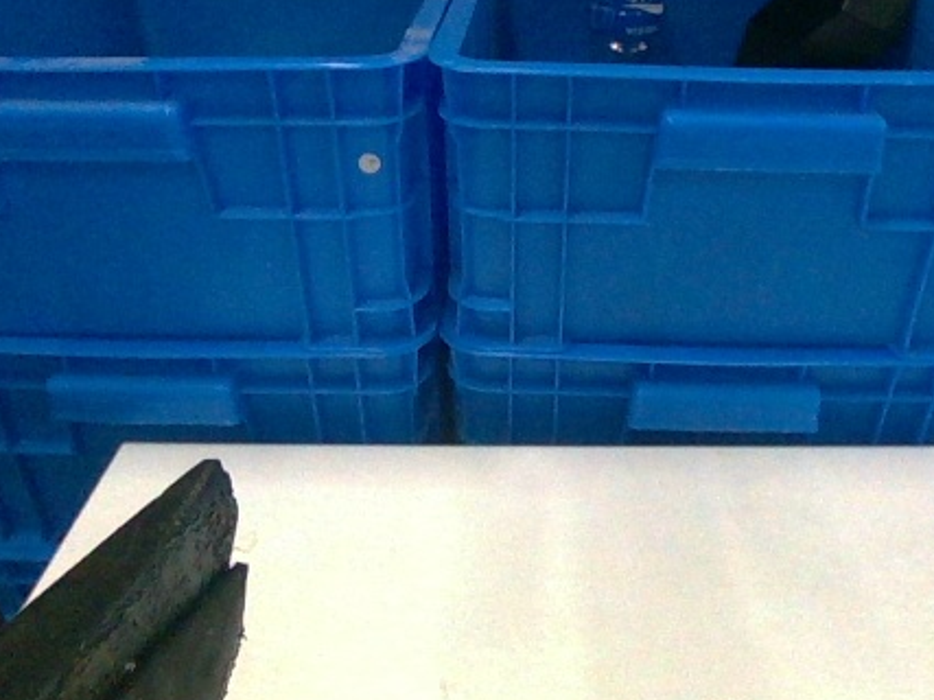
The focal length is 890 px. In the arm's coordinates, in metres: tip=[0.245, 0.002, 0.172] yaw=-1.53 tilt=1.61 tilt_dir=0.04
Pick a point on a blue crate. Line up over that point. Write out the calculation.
Blue crate: pixel (701, 202)
Where the gripper would land: below the picture
Error right in the picture ≈ 0.076 m
Error up in the picture ≈ 0.323 m
Picture right, in the arm's axes = (cos(yaw), sin(yaw)) = (cos(-1.53), sin(-1.53)) = (0.041, -0.999)
Picture up, in the arm's axes = (-sin(yaw), cos(yaw)) = (0.999, 0.041)
Move = error right · picture right + error up · picture up = 0.076 · (0.041, -0.999) + 0.323 · (0.999, 0.041) = (0.326, -0.063) m
Goal = tip + move = (0.245, 0.002) + (0.326, -0.063) = (0.571, -0.061) m
Distance to move = √(0.326² + (-0.063)²) = 0.332 m
Lined up to begin with (within 0.02 m)? 0.332 ≥ 0.02, so no
